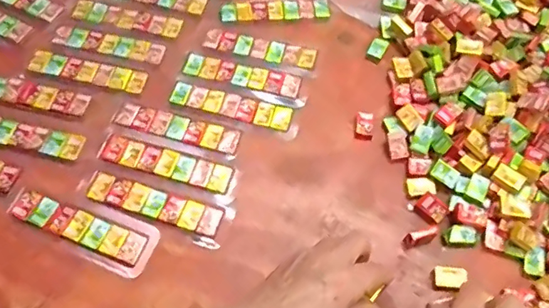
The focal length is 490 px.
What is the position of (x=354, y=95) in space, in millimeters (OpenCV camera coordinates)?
(81, -59, 501)

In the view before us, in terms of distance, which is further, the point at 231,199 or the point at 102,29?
the point at 102,29

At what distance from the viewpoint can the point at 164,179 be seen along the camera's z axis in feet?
1.459

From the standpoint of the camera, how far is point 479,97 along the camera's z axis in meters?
0.472

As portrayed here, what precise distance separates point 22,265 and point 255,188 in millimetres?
206

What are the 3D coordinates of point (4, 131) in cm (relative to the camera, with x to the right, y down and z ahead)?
(-25.2, -2.1, 46.0)

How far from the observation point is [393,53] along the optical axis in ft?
1.704

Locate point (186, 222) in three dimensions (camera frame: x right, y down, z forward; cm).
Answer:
(-7.6, 5.9, 42.4)

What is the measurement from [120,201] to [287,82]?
0.198 meters

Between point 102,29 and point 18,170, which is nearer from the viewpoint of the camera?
point 18,170

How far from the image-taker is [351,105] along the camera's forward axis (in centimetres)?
49.3

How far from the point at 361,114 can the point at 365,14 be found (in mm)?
139

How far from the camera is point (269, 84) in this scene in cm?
49.7

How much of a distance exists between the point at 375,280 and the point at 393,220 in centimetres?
8.3

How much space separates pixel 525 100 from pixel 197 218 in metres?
0.317

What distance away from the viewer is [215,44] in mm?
517

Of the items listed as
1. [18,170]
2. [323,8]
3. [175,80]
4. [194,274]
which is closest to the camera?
[194,274]

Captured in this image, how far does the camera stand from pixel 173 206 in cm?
43.2

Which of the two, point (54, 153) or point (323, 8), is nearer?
point (54, 153)

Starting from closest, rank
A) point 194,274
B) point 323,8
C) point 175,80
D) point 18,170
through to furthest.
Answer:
point 194,274 < point 18,170 < point 175,80 < point 323,8

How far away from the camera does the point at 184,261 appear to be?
1.349 ft

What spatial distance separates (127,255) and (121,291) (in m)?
0.029

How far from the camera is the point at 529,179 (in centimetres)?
43.9
